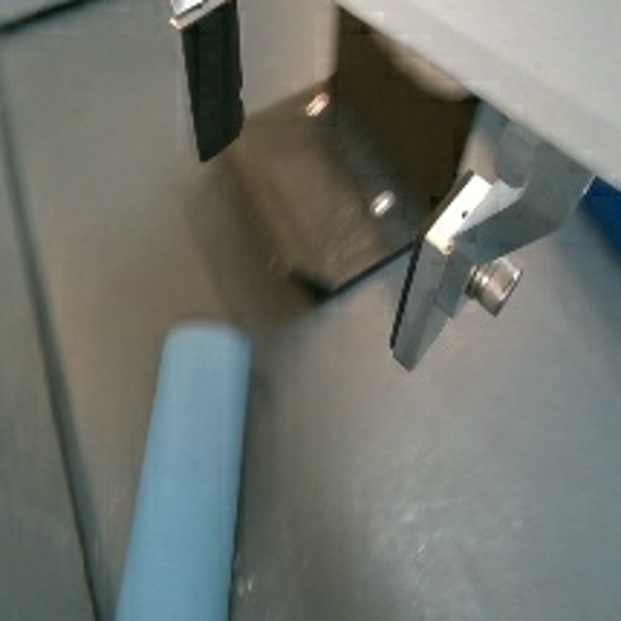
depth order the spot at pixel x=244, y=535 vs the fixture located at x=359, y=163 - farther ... fixture located at x=359, y=163
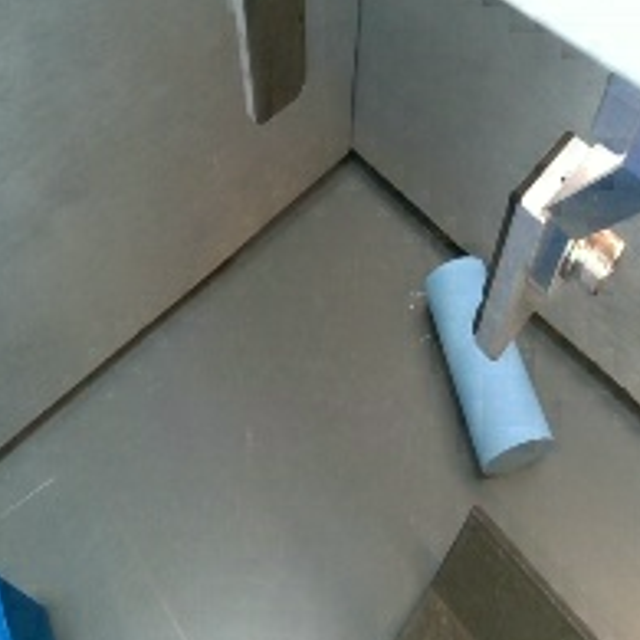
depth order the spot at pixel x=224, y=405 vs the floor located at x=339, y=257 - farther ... floor located at x=339, y=257
